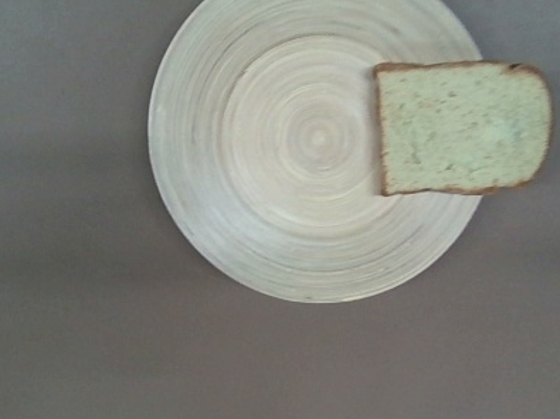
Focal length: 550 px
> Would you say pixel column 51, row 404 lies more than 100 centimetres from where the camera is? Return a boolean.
False
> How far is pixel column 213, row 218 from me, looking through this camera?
Around 51.8 centimetres.
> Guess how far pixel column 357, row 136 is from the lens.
Around 51.1 centimetres.
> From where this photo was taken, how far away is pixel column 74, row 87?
Around 51.9 centimetres.
